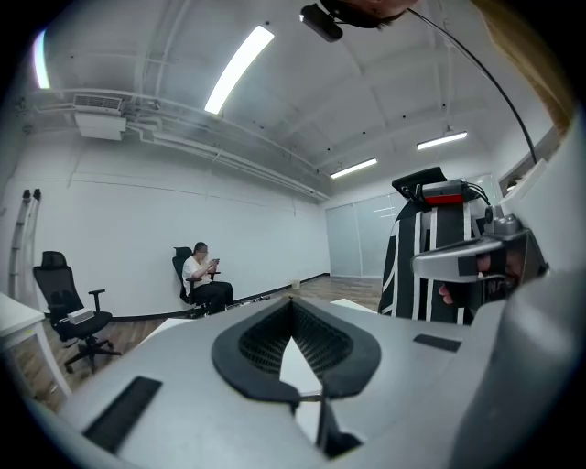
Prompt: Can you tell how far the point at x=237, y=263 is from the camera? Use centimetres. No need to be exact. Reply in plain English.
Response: The point at x=237, y=263 sits 254 cm from the camera.

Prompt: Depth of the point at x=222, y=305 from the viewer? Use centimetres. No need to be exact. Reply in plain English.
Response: The distance from the camera to the point at x=222, y=305 is 159 cm.

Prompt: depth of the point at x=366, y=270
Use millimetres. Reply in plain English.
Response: The estimated depth of the point at x=366, y=270 from the camera is 3636 mm.

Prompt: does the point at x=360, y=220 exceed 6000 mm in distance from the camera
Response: No

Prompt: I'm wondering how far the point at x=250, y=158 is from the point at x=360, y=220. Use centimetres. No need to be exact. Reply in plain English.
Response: From the point at x=360, y=220 to the point at x=250, y=158 it is 340 cm.

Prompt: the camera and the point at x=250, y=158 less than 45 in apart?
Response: No

